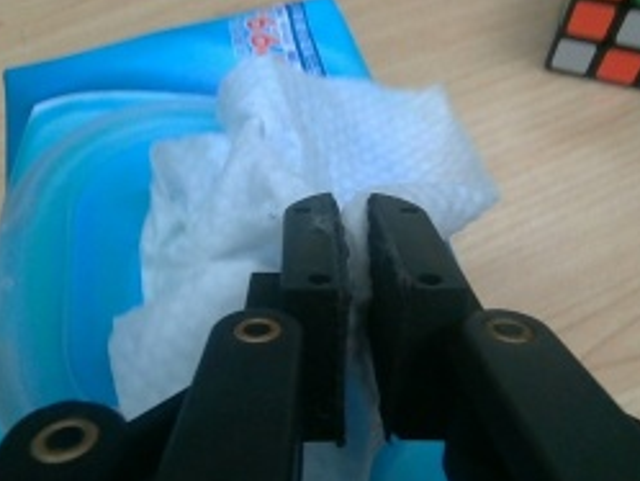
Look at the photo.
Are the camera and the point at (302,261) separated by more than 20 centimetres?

no

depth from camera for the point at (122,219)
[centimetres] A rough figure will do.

13

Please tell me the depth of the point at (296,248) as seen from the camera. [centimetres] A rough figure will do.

9

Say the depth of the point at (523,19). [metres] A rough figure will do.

0.27

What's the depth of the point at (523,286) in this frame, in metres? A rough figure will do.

0.20

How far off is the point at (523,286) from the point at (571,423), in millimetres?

147

